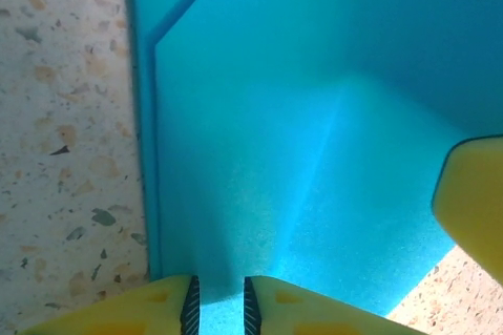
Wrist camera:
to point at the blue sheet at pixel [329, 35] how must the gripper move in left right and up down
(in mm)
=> Slide 24 mm to the right and 53 mm up.
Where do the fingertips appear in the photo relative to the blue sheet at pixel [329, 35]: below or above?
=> In the photo, the fingertips are below the blue sheet at pixel [329, 35].
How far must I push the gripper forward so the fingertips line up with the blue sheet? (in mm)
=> The blue sheet is 27 mm ahead.
